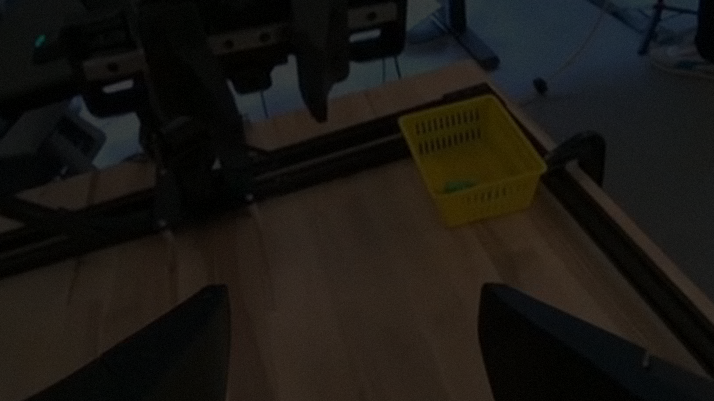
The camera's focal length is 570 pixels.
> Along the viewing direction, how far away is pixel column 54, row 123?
approximately 52.9 inches
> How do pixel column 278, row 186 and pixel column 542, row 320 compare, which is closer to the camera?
pixel column 542, row 320
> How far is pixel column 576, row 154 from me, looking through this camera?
approximately 24.1 inches
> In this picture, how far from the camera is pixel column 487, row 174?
approximately 25.8 inches
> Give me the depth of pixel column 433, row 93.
approximately 30.8 inches
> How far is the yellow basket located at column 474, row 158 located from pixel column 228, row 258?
approximately 12.0 inches
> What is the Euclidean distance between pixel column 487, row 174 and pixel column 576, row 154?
approximately 3.7 inches
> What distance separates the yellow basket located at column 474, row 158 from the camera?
approximately 26.6 inches
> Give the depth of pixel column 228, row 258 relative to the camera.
approximately 24.4 inches
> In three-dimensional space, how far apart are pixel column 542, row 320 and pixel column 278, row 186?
approximately 24.0 inches
